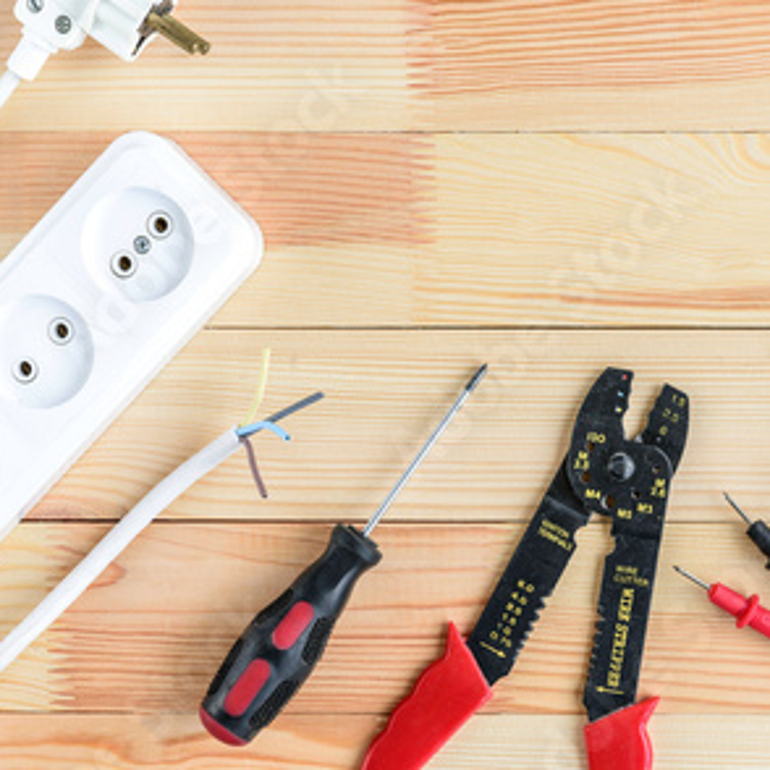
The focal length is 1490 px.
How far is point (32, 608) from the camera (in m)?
0.540
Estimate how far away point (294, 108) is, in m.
0.537
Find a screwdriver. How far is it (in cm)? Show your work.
Pixel: (299, 622)
Opposite edges: (216, 737), (485, 365)
Size in the image = sqrt((485 - 216)^2 + (737 - 365)^2) = 459 px
True size: about 15.9 cm
Distance from the camera = focal length * true size / size in the image = 1490 * 15.9 / 459 = 51.6 cm
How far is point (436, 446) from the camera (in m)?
0.542
